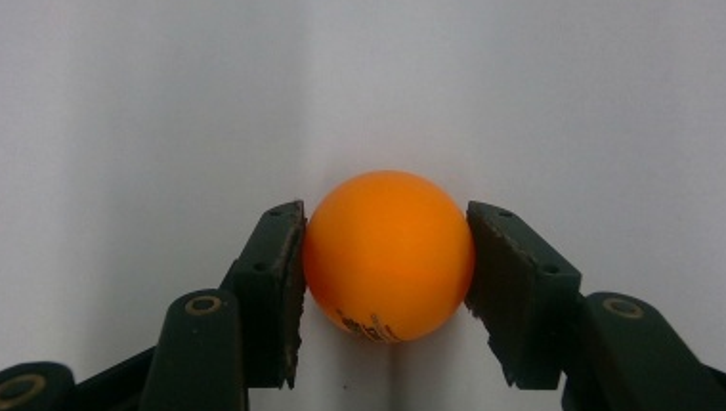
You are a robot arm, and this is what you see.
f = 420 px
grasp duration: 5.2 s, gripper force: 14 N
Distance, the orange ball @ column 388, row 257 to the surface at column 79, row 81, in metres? 0.126 metres.
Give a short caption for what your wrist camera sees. Gripper holding an orange ball
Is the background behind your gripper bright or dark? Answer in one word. Bright
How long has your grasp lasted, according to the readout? The grasp has lasted 5.2 seconds.
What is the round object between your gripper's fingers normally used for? It looks like a table tennis ball, which is normally used for playing table tennis.
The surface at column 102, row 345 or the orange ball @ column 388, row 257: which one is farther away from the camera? The surface at column 102, row 345.
